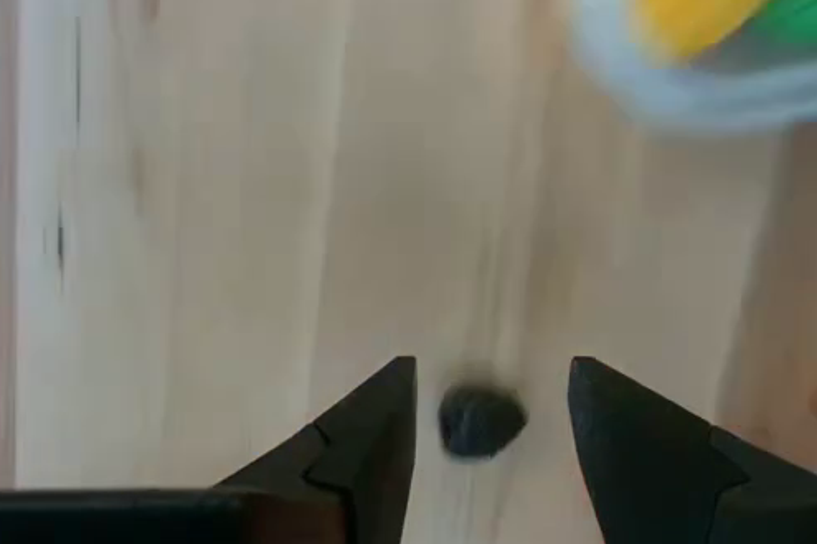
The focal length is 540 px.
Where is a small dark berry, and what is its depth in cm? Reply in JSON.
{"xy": [484, 422], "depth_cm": 16.6}
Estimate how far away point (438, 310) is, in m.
0.168
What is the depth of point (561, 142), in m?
0.161
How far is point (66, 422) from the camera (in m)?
0.166
